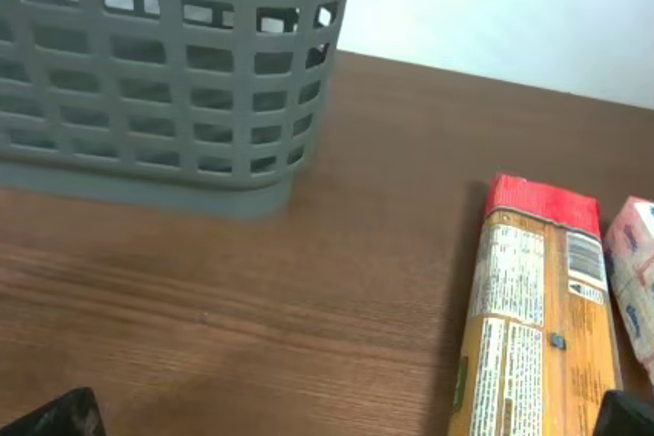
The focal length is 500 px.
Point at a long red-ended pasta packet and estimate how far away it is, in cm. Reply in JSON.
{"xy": [536, 376], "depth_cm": 24.7}
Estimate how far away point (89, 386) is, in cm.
24.0
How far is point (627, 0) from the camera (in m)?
0.525
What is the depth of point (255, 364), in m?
0.263
